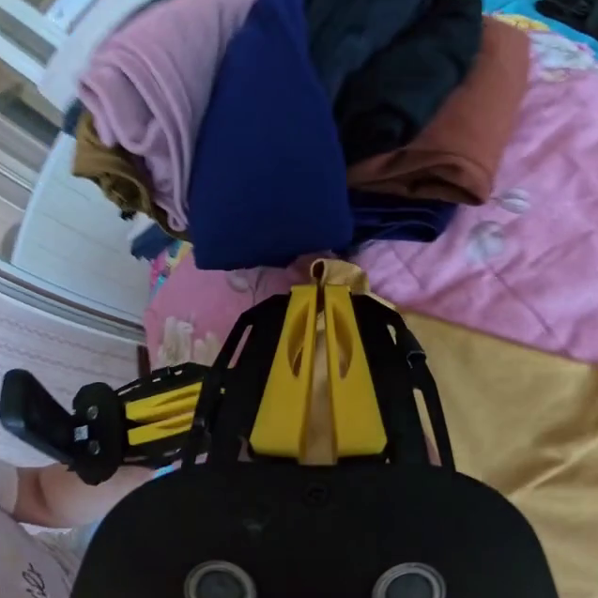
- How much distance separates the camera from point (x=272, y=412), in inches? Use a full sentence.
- In this image, the depth of point (x=272, y=412) is roughly 2.7 in.
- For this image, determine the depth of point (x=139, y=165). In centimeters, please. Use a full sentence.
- The estimated depth of point (x=139, y=165) from the camera is 15.6 cm.
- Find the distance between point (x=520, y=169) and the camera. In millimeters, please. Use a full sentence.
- In camera coordinates, point (x=520, y=169) has a depth of 124 mm.
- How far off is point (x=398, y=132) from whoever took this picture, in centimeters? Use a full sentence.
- From the lens, point (x=398, y=132) is about 10.9 cm away.
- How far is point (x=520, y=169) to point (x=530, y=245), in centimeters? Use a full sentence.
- In the real scene, point (x=520, y=169) and point (x=530, y=245) are separated by 5.8 cm, point to point.
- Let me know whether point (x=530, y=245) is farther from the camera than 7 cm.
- Yes
